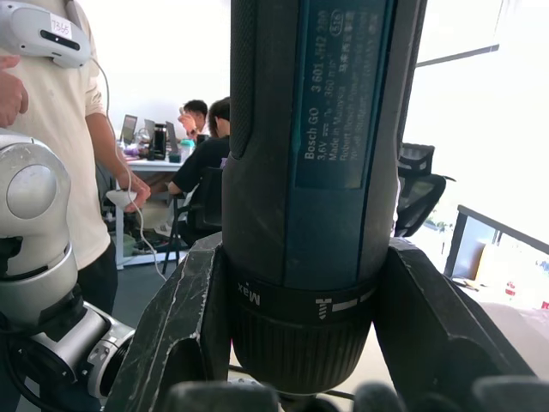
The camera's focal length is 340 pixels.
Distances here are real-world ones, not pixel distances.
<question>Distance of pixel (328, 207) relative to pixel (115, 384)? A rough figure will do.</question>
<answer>0.05 m.</answer>
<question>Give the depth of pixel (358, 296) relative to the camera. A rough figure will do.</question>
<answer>0.07 m.</answer>
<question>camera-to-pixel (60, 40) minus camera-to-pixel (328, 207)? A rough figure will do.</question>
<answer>0.59 m.</answer>
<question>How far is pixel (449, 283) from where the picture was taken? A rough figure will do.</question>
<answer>0.07 m.</answer>
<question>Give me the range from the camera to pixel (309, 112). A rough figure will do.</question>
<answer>0.06 m.</answer>
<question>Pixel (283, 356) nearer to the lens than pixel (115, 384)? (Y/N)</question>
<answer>N.</answer>
